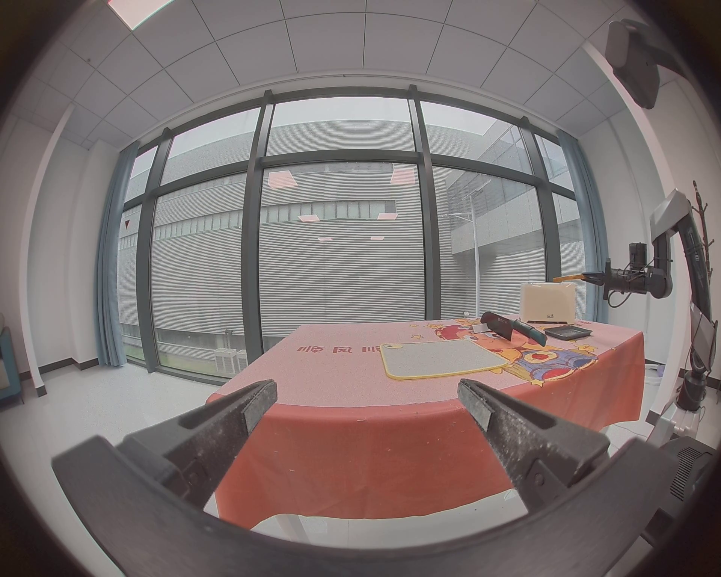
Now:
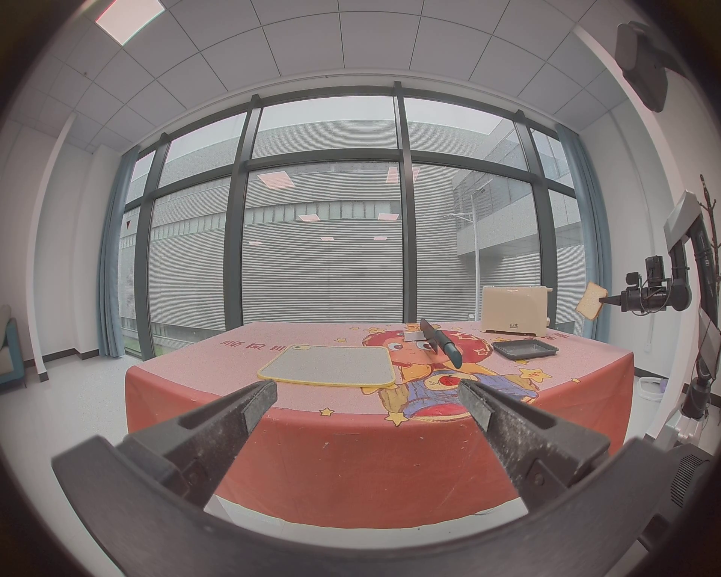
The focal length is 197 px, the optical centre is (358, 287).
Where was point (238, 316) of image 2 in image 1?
[253, 320]
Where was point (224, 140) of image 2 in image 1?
[232, 136]
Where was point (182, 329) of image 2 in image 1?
[189, 336]
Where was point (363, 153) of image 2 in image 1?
[381, 154]
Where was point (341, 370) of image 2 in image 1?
[456, 361]
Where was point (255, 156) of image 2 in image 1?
[269, 153]
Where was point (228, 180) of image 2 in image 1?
[237, 178]
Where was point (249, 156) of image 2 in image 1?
[264, 153]
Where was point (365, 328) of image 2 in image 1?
[421, 325]
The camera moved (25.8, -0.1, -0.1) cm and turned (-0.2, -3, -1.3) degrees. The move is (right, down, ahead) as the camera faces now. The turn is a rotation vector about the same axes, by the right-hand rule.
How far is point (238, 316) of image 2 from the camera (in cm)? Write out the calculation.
Match in image 1: (253, 320)
Lens distortion: too large to triangulate
Depth ~ 155.9 cm
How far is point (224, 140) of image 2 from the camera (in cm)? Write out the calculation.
Match in image 1: (232, 136)
Lens distortion: too large to triangulate
Depth ~ 151.9 cm
